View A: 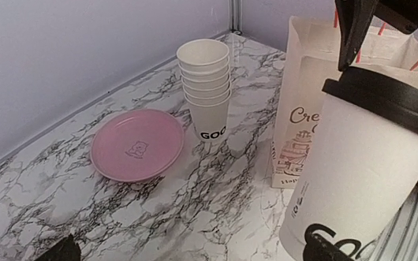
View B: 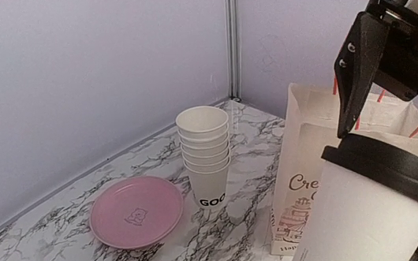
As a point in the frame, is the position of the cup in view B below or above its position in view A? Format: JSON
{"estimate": "below"}

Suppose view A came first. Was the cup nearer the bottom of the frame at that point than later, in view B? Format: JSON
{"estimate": "no"}

